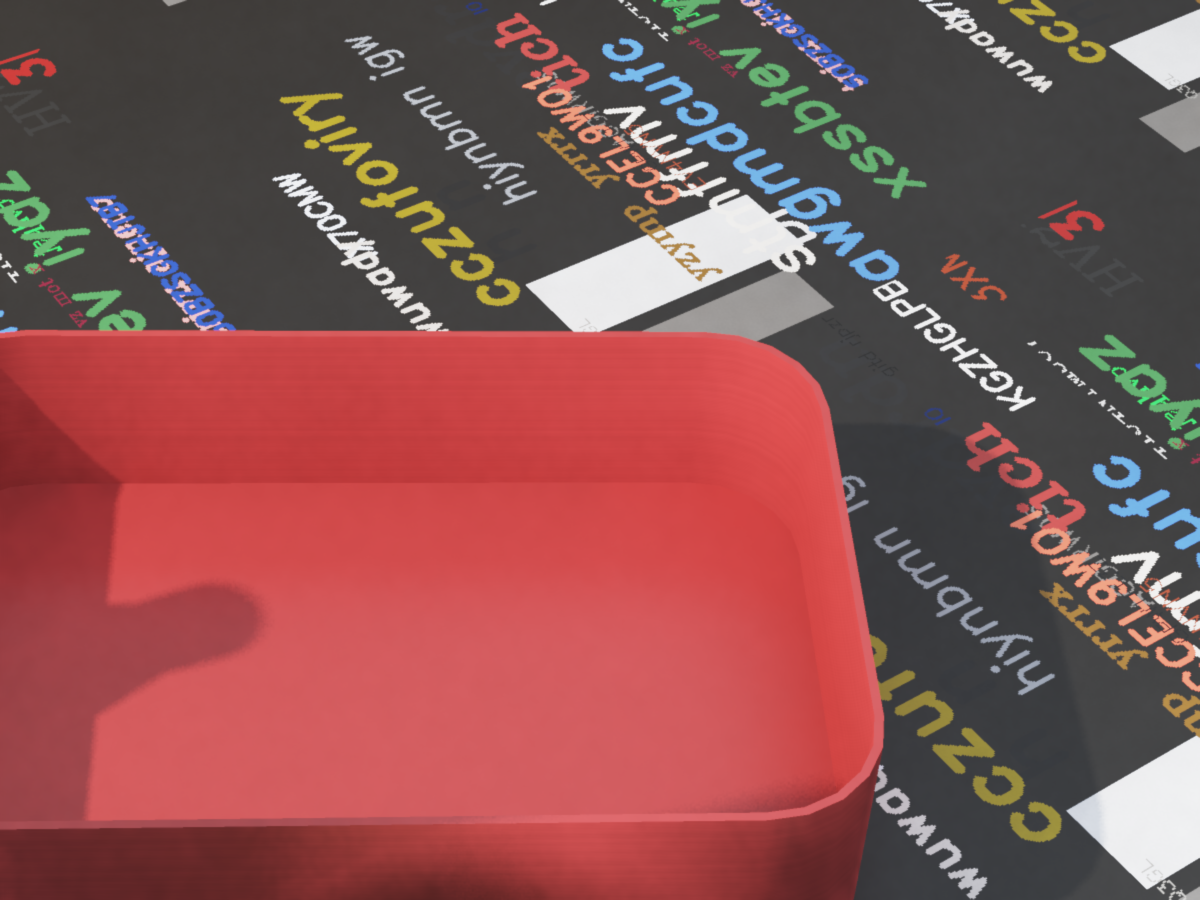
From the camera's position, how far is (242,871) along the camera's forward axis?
75.4 centimetres

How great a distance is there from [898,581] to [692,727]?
100mm

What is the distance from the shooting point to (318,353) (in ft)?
2.93

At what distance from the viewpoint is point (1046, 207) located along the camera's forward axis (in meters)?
1.07

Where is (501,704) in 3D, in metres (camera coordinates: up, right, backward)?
(-0.080, -0.031, -0.866)

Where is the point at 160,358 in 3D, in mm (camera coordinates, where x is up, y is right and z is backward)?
(30, -143, -891)

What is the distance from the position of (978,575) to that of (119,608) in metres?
0.29

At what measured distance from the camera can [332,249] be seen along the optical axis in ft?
3.38

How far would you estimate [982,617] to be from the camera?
0.91 m

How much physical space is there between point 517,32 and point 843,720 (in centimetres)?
41.3

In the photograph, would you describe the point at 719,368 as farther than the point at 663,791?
Yes

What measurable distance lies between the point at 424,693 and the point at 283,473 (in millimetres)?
107

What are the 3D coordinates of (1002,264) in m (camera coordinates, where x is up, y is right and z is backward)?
(0.071, 0.154, -1.046)

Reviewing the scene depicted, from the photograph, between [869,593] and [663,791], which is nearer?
[663,791]

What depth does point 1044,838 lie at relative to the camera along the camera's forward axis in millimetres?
842

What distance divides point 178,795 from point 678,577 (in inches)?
7.25

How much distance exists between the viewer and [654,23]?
1150 mm

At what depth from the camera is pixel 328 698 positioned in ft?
2.83

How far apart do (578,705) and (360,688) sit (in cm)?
6.9

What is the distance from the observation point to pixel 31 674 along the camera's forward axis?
2.835 ft
